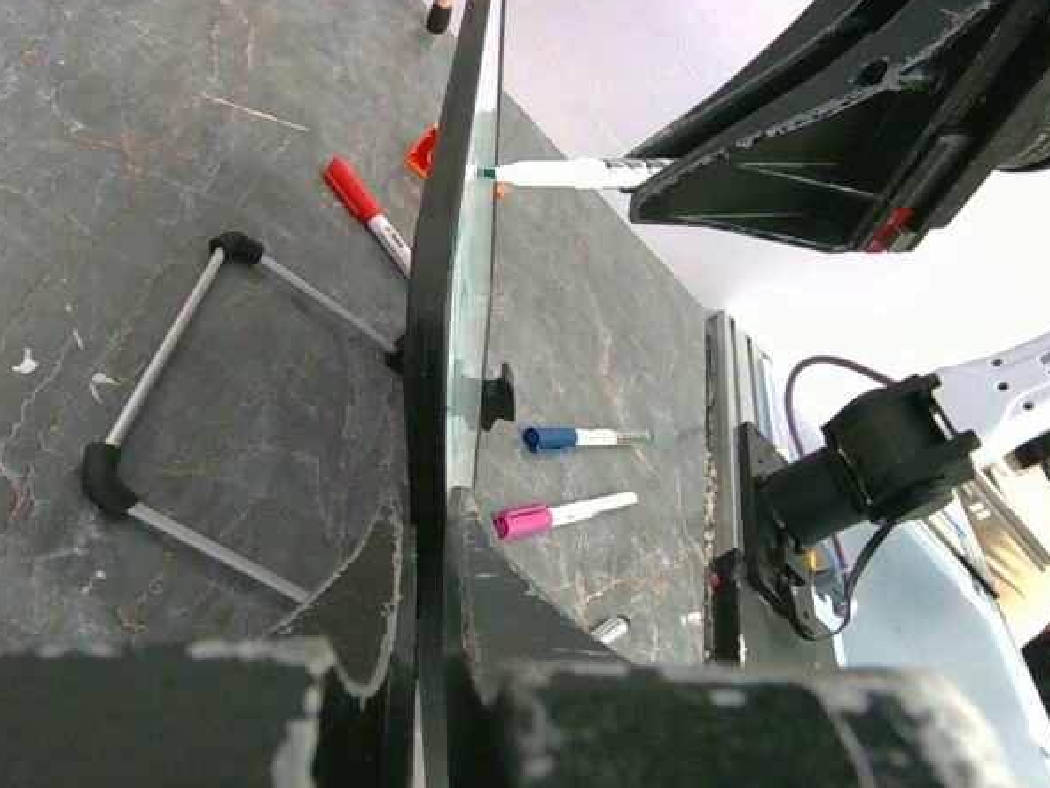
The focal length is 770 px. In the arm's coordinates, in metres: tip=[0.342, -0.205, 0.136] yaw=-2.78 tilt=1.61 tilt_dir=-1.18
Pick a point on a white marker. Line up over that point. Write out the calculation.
White marker: at (586, 174)
Spot straight below the gripper: (170, 709)
Offset right in the image ≈ 0.048 m
Offset up in the image ≈ 0.143 m
Image right, in the arm's axes = (cos(yaw), sin(yaw)) = (cos(-2.78), sin(-2.78)) = (-0.935, -0.354)
Image up, in the arm's axes = (-sin(yaw), cos(yaw)) = (0.354, -0.935)
Move = offset right × image right + offset up × image up = 0.048 × (-0.935, -0.354) + 0.143 × (0.354, -0.935) = (0.006, -0.151) m
Goal = tip + move = (0.342, -0.205) + (0.006, -0.151) = (0.348, -0.356) m
Length of the move = √(0.006² + (-0.151)²) = 0.151 m
Lined up before the move (within 0.02 m)? 0.151 ≥ 0.02, so no
